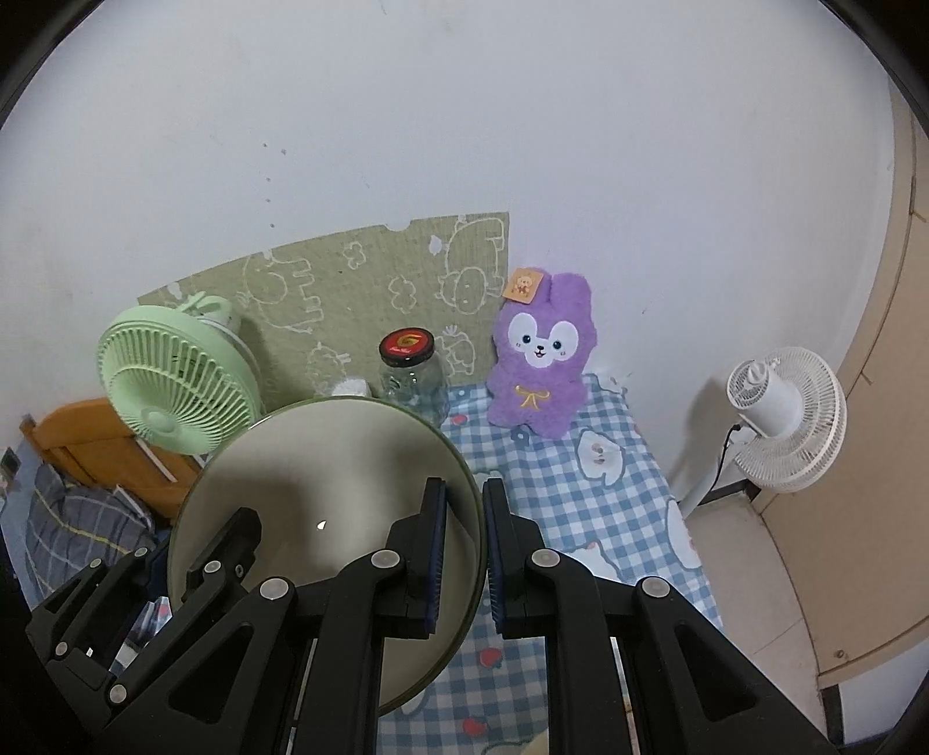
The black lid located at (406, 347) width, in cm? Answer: 7.1
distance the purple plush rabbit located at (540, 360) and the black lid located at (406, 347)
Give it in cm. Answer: 16.7
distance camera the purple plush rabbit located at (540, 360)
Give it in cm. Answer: 43.6
